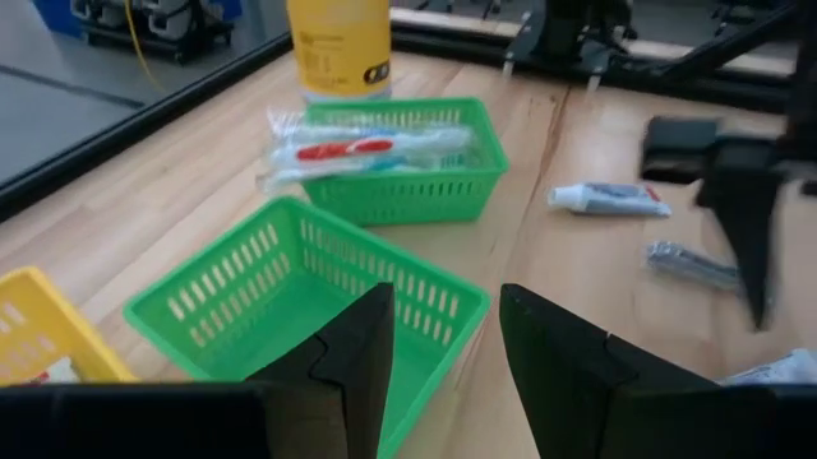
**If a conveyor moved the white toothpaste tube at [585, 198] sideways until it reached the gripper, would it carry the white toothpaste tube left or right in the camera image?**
left

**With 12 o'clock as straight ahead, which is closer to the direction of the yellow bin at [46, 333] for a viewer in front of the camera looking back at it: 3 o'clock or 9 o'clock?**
3 o'clock

